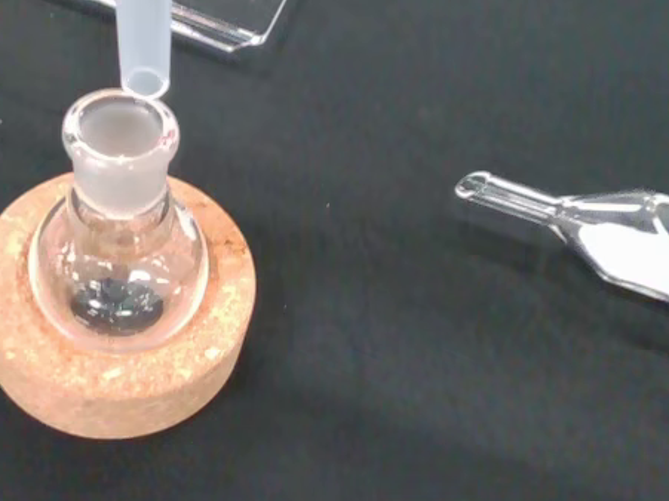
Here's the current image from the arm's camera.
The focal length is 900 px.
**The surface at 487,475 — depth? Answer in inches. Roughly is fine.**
11 in.

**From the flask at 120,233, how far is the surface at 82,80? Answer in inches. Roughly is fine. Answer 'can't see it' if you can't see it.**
5 in.

